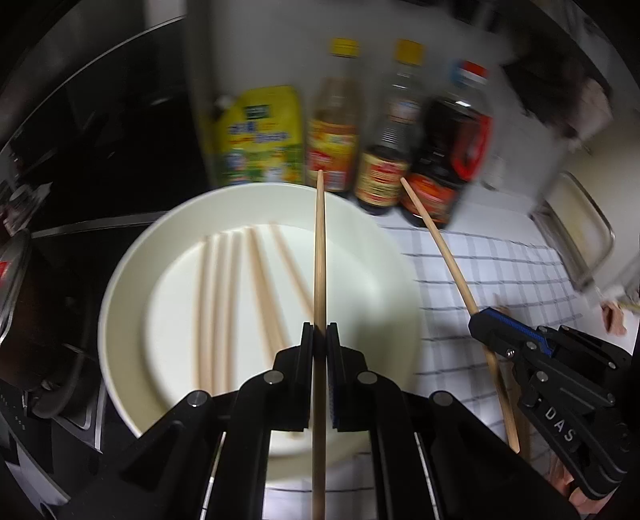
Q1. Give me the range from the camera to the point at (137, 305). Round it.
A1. 0.21 m.

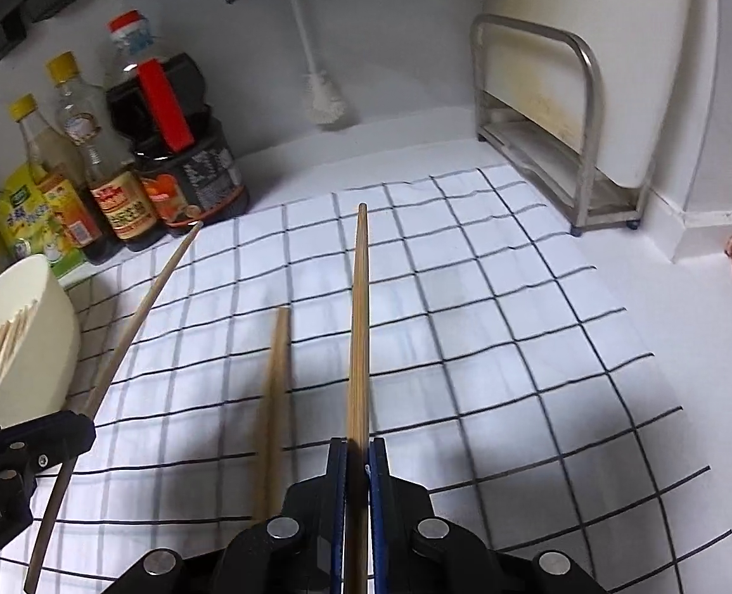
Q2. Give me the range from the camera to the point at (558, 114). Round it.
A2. 0.28 m.

